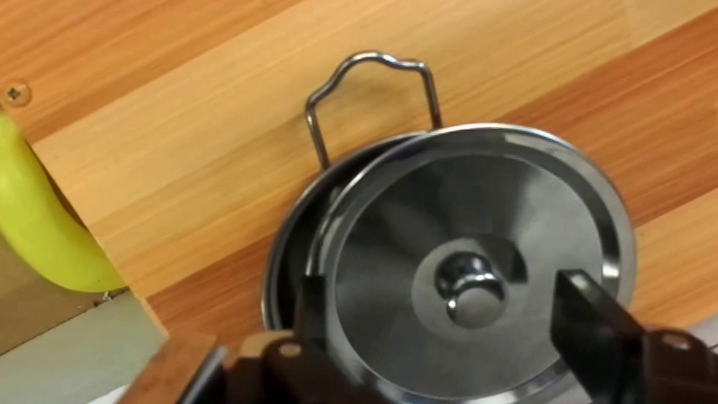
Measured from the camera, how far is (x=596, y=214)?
0.181 meters

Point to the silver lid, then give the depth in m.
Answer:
(385,214), 0.172 m

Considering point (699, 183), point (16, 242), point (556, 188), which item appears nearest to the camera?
point (556, 188)

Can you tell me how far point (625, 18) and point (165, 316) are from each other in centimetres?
17.8

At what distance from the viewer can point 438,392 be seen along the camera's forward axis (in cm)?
18.4

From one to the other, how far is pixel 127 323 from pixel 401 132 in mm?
156

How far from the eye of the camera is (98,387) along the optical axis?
0.728 feet

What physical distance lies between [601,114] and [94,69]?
0.159 metres

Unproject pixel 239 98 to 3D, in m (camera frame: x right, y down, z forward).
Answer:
(-0.037, -0.032, 0.191)

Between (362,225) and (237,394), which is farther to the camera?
(362,225)

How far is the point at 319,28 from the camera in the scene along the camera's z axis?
188mm

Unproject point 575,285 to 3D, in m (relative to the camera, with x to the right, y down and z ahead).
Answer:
(0.054, 0.021, 0.155)

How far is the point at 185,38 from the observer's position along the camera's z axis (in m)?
0.184

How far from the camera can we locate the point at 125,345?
0.248m

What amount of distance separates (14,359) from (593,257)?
272 millimetres

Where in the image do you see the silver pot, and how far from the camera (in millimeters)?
(289, 264), 181 millimeters

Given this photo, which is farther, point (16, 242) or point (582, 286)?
point (16, 242)

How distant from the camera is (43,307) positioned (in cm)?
30.5

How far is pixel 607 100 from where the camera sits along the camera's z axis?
206mm
